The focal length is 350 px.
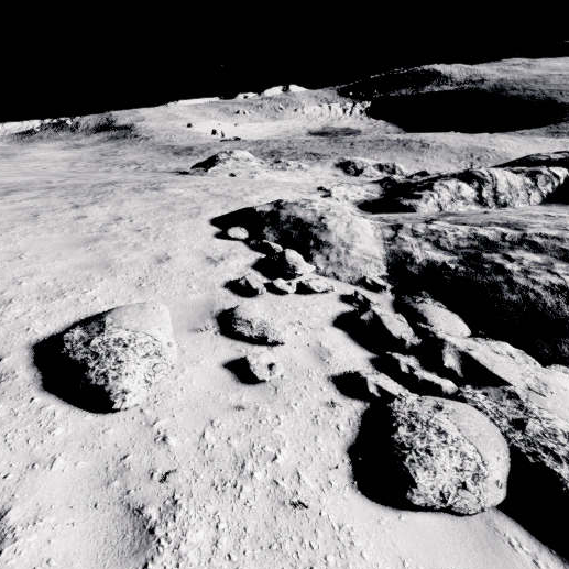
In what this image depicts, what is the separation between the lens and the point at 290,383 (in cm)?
458

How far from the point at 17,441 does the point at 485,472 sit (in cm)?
457

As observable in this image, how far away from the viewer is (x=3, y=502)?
2546mm

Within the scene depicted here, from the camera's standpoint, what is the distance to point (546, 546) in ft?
11.0

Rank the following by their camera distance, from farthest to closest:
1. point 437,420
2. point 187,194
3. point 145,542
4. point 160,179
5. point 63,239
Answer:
point 160,179, point 187,194, point 63,239, point 437,420, point 145,542

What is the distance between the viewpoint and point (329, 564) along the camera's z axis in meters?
2.73

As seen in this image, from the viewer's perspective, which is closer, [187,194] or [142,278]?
[142,278]

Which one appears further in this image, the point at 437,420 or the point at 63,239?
the point at 63,239

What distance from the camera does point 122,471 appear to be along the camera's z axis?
2.98 metres

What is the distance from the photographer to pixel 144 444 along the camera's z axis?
3276 millimetres

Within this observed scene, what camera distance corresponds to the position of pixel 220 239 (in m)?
9.49

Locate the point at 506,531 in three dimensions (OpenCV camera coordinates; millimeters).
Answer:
(2046, 2287, 3380)

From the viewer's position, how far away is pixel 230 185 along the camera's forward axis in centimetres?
2103

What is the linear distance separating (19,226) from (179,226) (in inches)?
157

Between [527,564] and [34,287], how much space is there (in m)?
7.01

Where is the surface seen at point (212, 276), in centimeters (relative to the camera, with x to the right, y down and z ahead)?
(-148, -16, 708)

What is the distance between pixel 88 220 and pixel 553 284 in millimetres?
11154

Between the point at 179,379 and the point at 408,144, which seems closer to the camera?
the point at 179,379

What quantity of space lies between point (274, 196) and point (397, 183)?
519 inches

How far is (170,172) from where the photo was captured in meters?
37.5

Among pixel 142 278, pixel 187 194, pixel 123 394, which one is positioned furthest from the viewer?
pixel 187 194

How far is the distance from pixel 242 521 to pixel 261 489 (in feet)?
1.12

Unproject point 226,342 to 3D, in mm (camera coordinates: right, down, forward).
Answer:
(-870, 855, 5094)
